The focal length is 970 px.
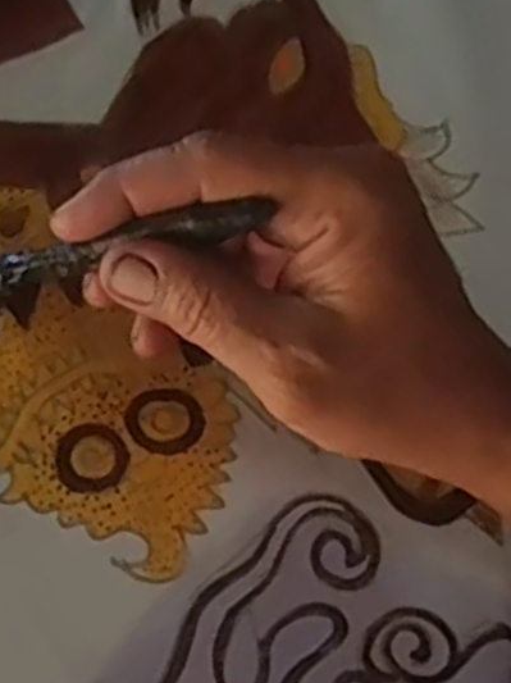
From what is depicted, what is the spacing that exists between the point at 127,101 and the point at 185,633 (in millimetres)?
206

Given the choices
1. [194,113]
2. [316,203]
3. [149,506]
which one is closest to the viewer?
[316,203]

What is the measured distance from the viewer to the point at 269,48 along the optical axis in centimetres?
42.2

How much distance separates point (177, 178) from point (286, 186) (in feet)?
0.105

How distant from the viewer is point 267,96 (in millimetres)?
414

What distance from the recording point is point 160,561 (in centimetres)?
33.6

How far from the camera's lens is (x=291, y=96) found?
1.382 ft

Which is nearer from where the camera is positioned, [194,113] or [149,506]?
[149,506]

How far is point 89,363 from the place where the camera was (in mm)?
350

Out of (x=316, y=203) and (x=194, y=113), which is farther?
(x=194, y=113)

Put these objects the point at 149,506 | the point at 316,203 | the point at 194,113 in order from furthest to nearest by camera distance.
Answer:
1. the point at 194,113
2. the point at 149,506
3. the point at 316,203

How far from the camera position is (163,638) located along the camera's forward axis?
327mm

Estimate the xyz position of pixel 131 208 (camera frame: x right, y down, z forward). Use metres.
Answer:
(-0.037, -0.040, 0.288)

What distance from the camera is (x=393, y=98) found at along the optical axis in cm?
43.7

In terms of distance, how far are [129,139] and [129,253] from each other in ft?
0.368

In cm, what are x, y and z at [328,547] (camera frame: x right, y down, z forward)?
(2.6, 7.6, 36.2)

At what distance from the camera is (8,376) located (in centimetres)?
34.1

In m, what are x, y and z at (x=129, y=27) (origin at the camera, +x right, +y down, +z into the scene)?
(-0.052, -0.130, 0.399)

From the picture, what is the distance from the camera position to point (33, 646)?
0.313 m

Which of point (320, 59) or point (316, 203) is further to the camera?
point (320, 59)

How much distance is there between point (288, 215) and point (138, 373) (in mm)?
101

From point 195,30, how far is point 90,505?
20.3cm

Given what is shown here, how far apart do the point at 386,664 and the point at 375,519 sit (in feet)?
0.170
